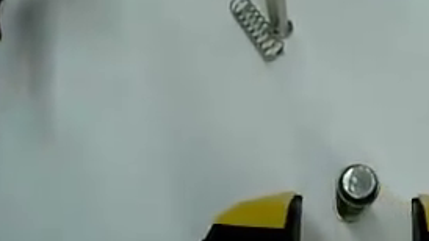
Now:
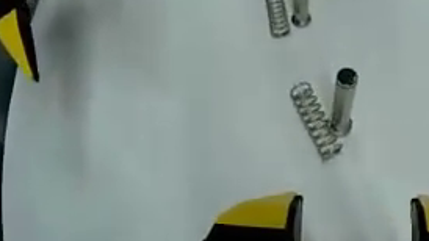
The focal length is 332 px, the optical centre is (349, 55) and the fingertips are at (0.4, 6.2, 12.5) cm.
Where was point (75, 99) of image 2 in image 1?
[42, 76]
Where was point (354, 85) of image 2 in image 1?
out of view
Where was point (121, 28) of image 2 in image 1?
[79, 3]
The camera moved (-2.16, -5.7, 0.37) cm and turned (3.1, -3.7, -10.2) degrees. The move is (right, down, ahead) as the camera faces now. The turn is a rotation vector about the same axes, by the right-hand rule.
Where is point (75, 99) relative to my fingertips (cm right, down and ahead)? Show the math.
In image 1: (42, 76)
Lens distortion: too large to triangulate
Depth by eye: about 19.8 cm
Right of the camera: about -22.1 cm
Down from the camera: about 3.6 cm
From the fingertips = (right, down, depth) - fingertips = (-22.1, 3.6, 19.8) - (0.4, 6.2, 12.5) = (-22.5, -2.6, 7.3) cm
If I closed now, would that point be between the fingertips? no
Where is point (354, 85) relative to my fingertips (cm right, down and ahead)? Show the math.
In image 1: out of view, so can't triangulate
Depth by eye: about 17.1 cm
Right of the camera = (x - centre x) * depth / focal length = (354 - 349) * 17.1 / 332 = 0.3 cm
Down from the camera = (y - centre y) * depth / focal length = (85 - 55) * 17.1 / 332 = 1.5 cm
From the fingertips = (right, down, depth) - fingertips = (0.3, 1.5, 17.1) - (0.4, 6.2, 12.5) = (-0.1, -4.7, 4.6) cm
If I closed now, would that point be between the fingertips? no
